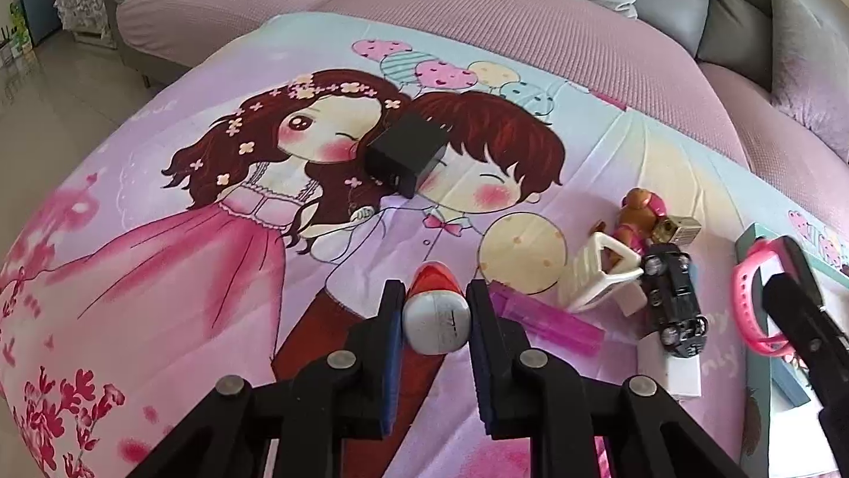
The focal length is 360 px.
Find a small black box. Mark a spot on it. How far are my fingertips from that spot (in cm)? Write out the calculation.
Where the fingertips would meet: at (430, 293), depth ≈ 13.1 cm
Small black box: at (404, 152), depth ≈ 24.2 cm
Forward = object depth - fingertip depth = 24.2 - 13.1 = 11.1 cm
Right of the fingertips ≈ -1.7 cm
Down from the fingertips ≈ -6.5 cm
Distance = √(forward² + right² + down²) = √(11.1² + (-1.7)² + (-6.5)²) = 13.0 cm
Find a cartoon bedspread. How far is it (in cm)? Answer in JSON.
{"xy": [227, 233], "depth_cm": 20.8}
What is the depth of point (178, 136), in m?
0.254
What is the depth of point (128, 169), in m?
0.224
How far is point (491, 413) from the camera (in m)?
0.068
